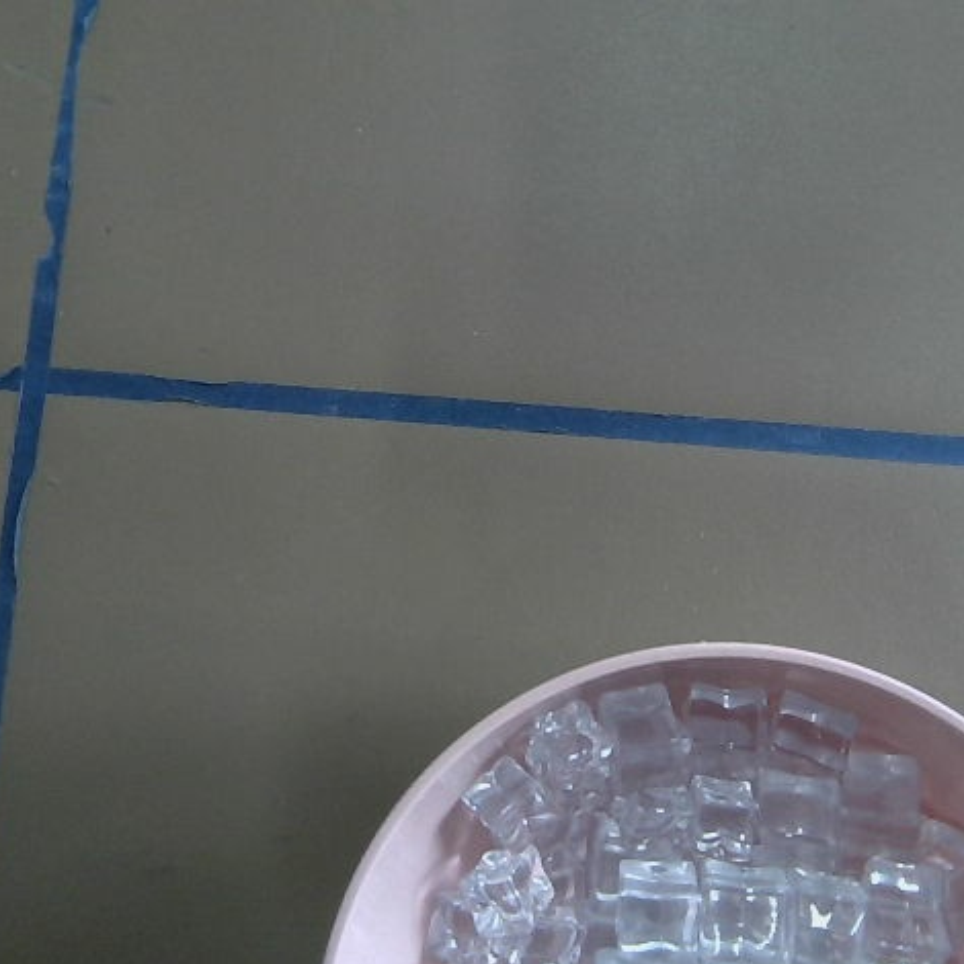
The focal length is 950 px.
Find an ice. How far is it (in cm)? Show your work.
Pixel: (743, 901)
Opposite edges: (702, 913), (784, 917)
Size in pixels = √((784 − 702)² + (917 − 913)²) = 82 px
True size ≈ 2.3 cm
Distance from the camera = focal length × true size / size in pixels = 950 × 2.3 / 82 = 26.6 cm
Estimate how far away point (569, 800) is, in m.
0.276
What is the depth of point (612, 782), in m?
0.276
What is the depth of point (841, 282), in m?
0.332
